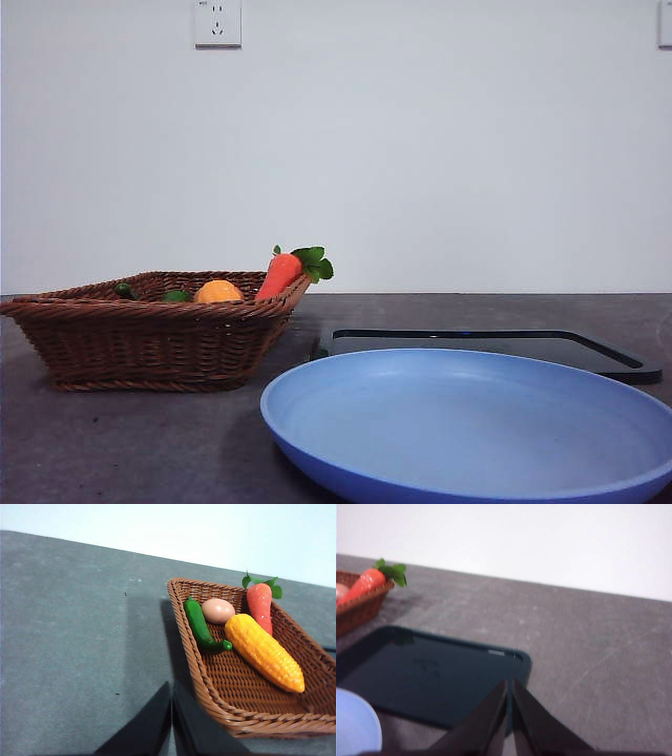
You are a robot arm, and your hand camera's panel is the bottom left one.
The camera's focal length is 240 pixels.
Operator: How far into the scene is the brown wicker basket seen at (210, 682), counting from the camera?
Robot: 0.213 m
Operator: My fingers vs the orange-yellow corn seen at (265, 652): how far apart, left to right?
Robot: right 0.119 m
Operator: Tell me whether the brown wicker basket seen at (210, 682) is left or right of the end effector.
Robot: right
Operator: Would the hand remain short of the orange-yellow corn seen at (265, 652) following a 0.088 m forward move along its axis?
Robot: yes
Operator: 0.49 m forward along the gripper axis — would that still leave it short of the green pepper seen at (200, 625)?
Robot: no
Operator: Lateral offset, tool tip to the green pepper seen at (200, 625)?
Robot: right 0.041 m
